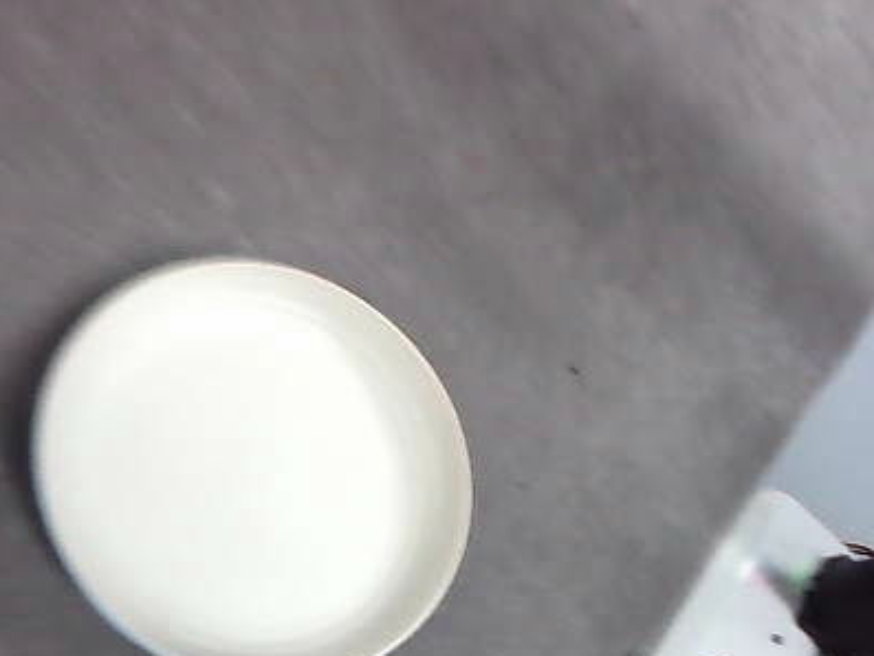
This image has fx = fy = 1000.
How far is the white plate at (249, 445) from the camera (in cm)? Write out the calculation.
Actual size ≈ 21.1 cm
Edges: (34, 472), (470, 472)
Size in pixels = 470 - 34 = 436 px
Depth = focal length * actual size / size in pixels = 1000 * 21.1 / 436 = 48.4 cm
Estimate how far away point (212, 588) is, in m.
0.46
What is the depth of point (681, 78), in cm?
65.9
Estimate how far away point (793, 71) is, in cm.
69.7
